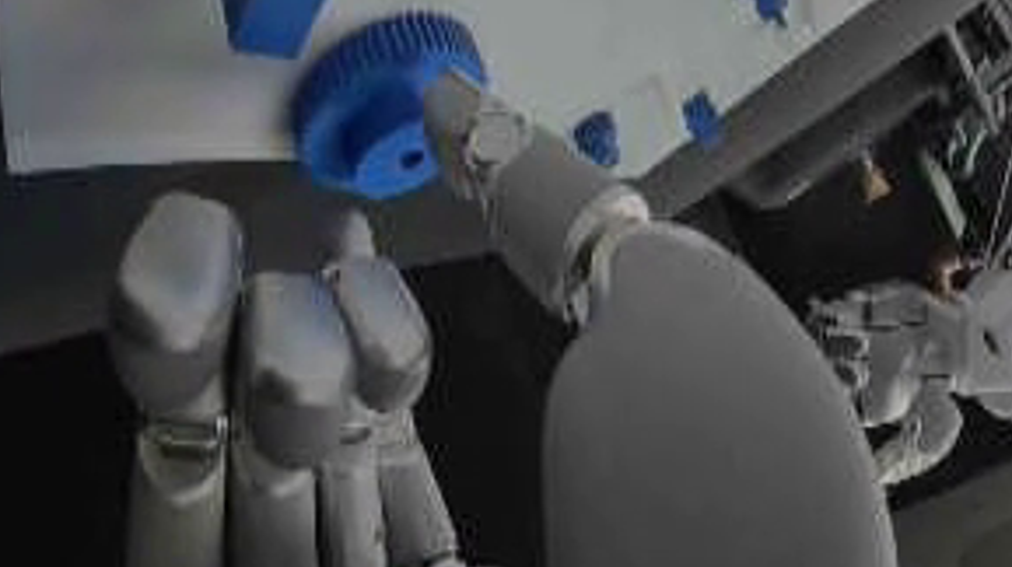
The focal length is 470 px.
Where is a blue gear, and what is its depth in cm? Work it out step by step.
Pixel: (358, 127)
Endpoints: (336, 187), (429, 14)
Apparent span = √((429 - 336)² + (187 - 14)²) = 196 px
Physical span ≈ 4.9 cm
Distance = focal length × physical span / apparent span = 470 × 4.9 / 196 = 11.8 cm
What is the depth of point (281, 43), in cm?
6.9
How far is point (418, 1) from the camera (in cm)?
11.2
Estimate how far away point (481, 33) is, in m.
0.134
